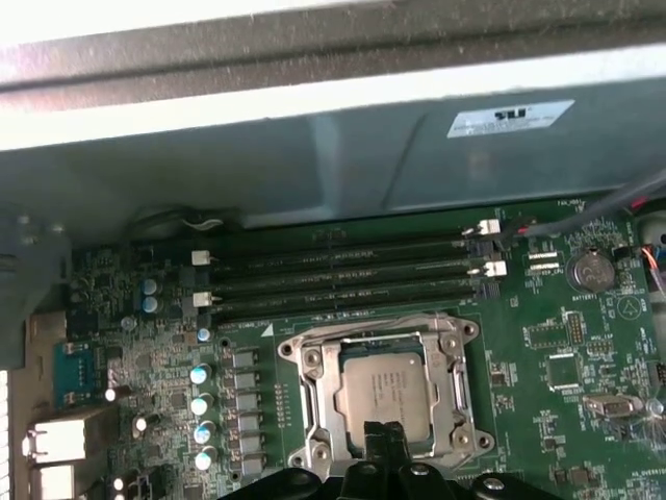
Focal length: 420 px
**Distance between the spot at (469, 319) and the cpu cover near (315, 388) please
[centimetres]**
roughly 8.6 cm

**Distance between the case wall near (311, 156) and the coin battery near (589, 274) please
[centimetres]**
roughly 16.2 cm

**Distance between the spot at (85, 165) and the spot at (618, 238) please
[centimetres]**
roughly 24.5 cm

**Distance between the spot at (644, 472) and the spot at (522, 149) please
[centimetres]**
roughly 18.2 cm

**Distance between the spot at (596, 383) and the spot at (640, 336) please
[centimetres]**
roughly 3.4 cm

